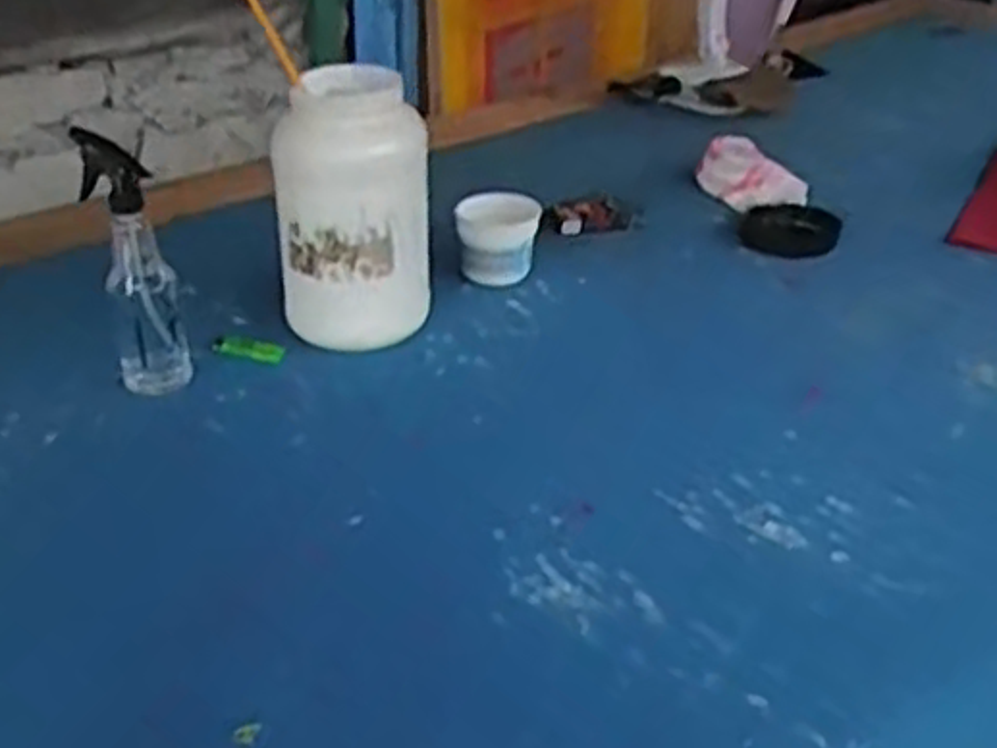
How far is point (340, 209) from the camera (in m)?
1.049
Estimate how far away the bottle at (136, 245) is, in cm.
105.9
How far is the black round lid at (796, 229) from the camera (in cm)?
131.2
